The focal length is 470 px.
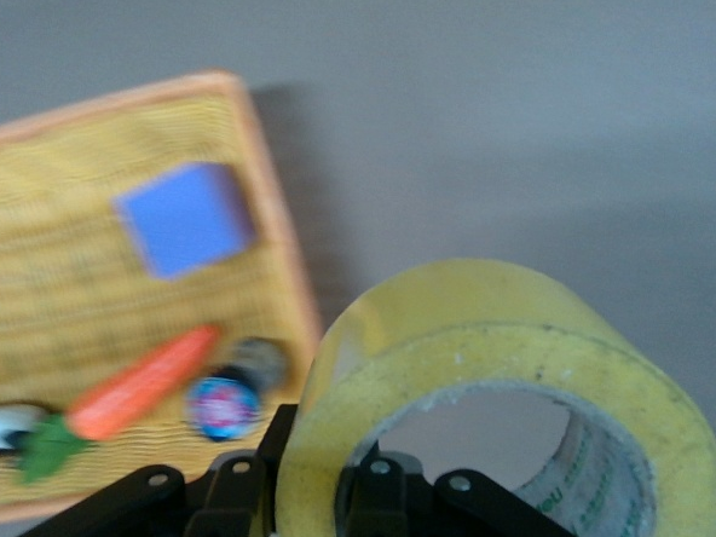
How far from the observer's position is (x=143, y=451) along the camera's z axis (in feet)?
1.269

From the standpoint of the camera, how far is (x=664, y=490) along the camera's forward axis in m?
0.108

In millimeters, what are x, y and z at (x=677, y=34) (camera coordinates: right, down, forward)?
(223, -163, 328)

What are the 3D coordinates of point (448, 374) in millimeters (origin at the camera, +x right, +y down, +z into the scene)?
(20, 23, 103)

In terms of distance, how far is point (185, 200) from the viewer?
0.985 ft

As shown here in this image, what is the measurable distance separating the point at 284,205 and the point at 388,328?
0.870ft

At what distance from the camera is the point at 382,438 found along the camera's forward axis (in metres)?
0.398

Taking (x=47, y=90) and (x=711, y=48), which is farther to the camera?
(x=47, y=90)

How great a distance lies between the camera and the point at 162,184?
299 millimetres

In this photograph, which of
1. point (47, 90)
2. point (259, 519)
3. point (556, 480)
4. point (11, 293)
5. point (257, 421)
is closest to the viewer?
point (259, 519)

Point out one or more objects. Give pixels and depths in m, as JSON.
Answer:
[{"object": "orange toy carrot", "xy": [144, 384], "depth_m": 0.367}]

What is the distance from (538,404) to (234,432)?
245mm

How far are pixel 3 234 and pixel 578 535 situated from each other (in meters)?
0.441

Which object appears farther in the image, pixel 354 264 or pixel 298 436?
pixel 354 264

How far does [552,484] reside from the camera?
15.5 centimetres

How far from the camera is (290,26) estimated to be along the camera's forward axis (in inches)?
13.28

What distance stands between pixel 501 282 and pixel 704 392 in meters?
0.370

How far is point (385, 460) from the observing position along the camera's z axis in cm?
12.0
